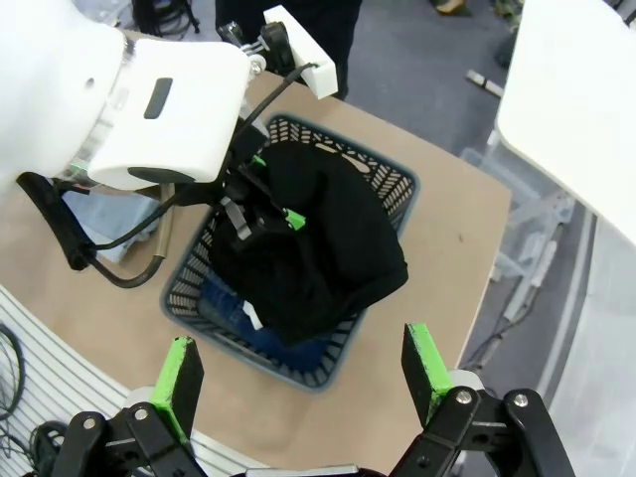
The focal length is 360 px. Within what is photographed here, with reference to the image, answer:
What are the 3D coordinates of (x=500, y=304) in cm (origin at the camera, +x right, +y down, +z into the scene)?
(82.8, 25.9, 147.9)

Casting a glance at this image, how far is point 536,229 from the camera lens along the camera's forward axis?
4.971 ft

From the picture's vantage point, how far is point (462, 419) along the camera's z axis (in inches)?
3.27

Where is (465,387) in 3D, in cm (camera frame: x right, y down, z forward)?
(4.4, 4.2, 9.6)

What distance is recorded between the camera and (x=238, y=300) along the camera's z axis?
508 millimetres

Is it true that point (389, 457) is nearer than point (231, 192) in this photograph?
No

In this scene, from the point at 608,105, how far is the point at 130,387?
4.271 ft

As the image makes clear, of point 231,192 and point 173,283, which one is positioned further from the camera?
point 173,283

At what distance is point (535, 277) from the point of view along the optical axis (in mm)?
1496

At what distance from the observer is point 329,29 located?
0.66 metres

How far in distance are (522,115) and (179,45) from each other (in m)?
0.75

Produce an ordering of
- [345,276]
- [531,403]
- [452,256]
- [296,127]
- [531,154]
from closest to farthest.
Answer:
1. [531,403]
2. [345,276]
3. [296,127]
4. [452,256]
5. [531,154]

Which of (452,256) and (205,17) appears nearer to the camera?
(452,256)

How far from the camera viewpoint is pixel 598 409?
41.10 inches

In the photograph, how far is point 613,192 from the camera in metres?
0.65

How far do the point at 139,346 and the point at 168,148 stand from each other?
456 millimetres

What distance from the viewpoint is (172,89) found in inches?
5.54

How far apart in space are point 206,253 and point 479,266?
1.414 ft

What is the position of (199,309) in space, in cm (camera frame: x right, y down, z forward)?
(-17.4, 9.1, 50.7)

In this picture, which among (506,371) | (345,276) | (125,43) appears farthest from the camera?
(506,371)

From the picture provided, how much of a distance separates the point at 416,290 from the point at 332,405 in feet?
0.72

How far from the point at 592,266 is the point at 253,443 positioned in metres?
1.85

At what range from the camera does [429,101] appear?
1.70 meters
